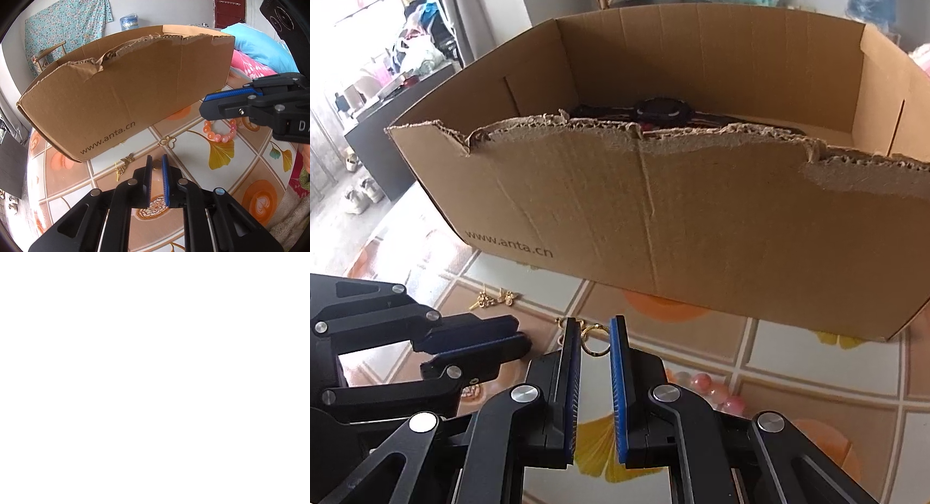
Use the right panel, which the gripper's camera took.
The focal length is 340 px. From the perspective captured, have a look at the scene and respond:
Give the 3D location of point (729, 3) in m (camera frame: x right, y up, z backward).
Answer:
(0.095, 0.206, -0.214)

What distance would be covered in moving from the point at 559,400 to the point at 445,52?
1856 mm

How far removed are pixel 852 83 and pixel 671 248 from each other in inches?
9.56

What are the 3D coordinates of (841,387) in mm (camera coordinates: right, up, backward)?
(113, -68, -133)

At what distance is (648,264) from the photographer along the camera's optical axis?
6.54 inches

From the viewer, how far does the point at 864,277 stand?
0.382 feet

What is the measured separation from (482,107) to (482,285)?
5.18 inches

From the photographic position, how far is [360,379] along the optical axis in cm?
17.7

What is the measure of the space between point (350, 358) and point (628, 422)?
0.809 ft

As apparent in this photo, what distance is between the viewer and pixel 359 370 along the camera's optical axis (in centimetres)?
18.3

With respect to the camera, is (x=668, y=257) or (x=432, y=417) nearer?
(x=432, y=417)

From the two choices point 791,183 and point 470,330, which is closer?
point 791,183

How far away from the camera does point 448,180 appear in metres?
0.169

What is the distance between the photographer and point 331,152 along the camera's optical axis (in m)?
1.595

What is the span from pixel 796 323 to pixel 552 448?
0.145 meters

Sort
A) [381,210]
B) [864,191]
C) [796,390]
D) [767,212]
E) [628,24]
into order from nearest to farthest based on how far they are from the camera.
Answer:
[864,191], [767,212], [796,390], [628,24], [381,210]

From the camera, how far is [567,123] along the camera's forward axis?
0.365 feet

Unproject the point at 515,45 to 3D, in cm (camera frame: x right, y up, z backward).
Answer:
(-8.5, 17.4, -23.3)

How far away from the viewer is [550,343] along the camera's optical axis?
18.1 cm

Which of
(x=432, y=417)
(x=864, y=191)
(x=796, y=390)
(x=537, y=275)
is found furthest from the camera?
(x=537, y=275)

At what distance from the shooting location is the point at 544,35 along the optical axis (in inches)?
10.28

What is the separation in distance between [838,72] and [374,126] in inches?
56.28

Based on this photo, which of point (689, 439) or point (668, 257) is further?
point (668, 257)
